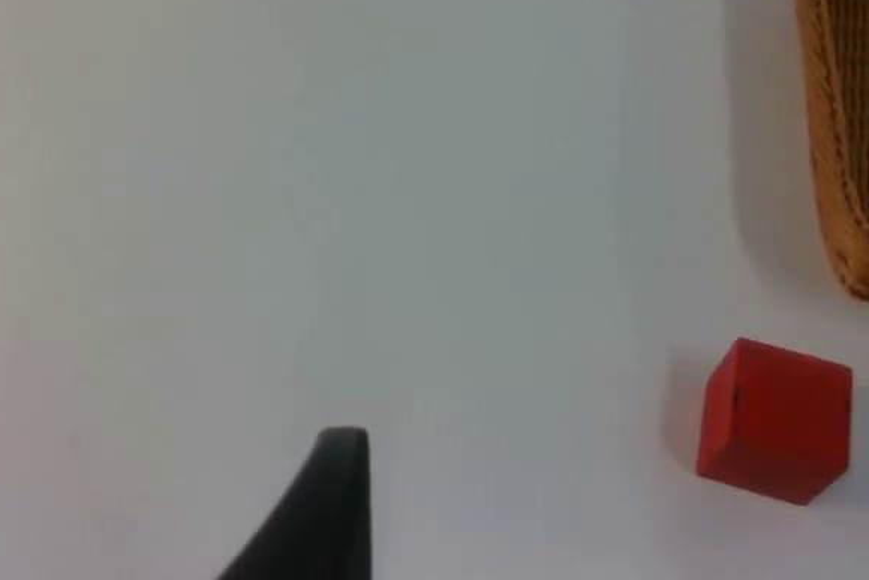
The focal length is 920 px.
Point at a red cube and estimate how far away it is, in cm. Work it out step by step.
Position in the image: (776, 411)
Opposite edges: (759, 492), (796, 353)
Span in pixels = √((796 − 759)² + (492 − 353)²) = 144 px
Real span ≈ 6.4 cm
Distance from the camera = focal length × real span ÷ span in pixels = 920 × 6.4 ÷ 144 = 40.9 cm
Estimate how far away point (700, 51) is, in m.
0.56
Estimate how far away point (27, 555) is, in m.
0.39
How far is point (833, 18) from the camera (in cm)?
56.6
